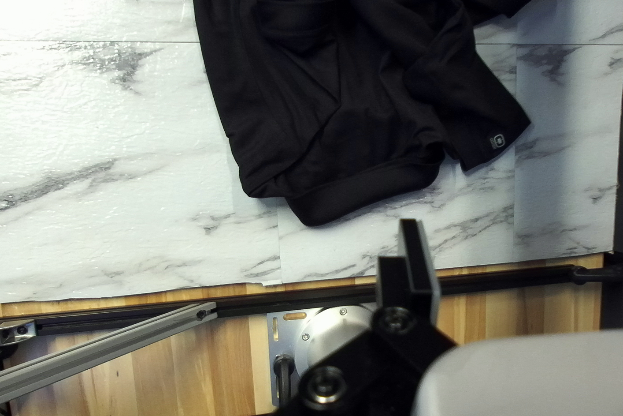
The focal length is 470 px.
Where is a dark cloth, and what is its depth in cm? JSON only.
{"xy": [357, 91], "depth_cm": 52.1}
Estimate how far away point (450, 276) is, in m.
0.605
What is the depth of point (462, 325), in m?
0.624
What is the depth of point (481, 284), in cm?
60.7
